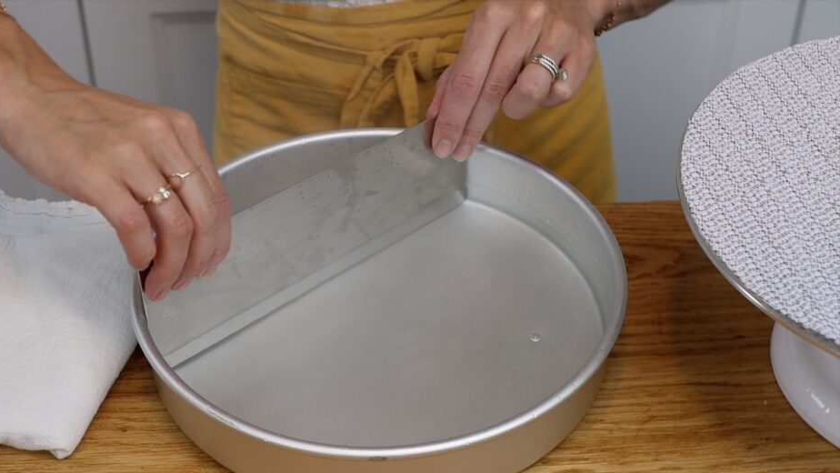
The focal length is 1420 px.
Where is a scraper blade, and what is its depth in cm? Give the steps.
Position in the image: (309, 237)
Edges: (153, 338), (452, 159)
Apparent span = sqrt((452 - 153)^2 + (338 - 159)^2) = 348 px
Actual span: about 18.7 cm
Depth = focal length * actual span / apparent span = 1420 * 18.7 / 348 = 76.3 cm
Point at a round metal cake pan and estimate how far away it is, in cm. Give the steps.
Position in the image: (412, 342)
Edges: (181, 427), (620, 264)
Apparent span = sqrt((620 - 181)^2 + (427 - 264)^2) = 468 px
Actual span: about 24.3 cm
Depth = focal length * actual span / apparent span = 1420 * 24.3 / 468 = 73.7 cm
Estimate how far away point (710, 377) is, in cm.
71.7
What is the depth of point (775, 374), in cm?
71.5
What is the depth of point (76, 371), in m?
0.698
